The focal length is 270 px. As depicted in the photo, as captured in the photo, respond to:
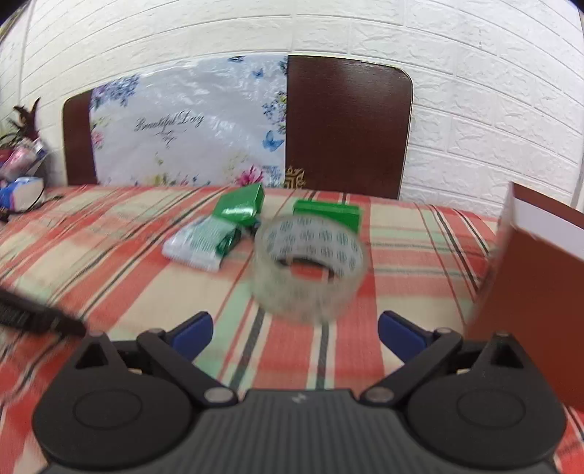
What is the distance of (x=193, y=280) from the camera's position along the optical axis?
0.22m

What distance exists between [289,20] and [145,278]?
45.0cm

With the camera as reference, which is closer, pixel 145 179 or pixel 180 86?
pixel 180 86

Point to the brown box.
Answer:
[537,288]

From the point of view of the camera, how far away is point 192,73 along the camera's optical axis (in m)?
0.38

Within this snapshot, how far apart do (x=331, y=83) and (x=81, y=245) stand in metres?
0.43

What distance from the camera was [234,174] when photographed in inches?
18.12

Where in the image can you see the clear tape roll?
(308, 272)

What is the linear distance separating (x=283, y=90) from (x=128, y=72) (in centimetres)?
35.9

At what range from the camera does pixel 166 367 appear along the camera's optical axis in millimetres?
64

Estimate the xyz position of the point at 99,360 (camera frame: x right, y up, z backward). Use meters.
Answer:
(-0.065, -0.036, -0.065)

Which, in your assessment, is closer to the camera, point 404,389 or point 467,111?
point 404,389

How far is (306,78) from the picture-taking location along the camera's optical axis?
1.213ft

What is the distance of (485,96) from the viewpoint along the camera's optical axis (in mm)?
340

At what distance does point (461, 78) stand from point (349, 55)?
7.92 inches

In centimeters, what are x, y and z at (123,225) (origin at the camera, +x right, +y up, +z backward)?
(-23.4, 3.5, -30.5)

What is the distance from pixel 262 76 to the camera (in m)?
0.38

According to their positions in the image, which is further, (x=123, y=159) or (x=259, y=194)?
(x=123, y=159)

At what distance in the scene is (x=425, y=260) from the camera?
263 millimetres
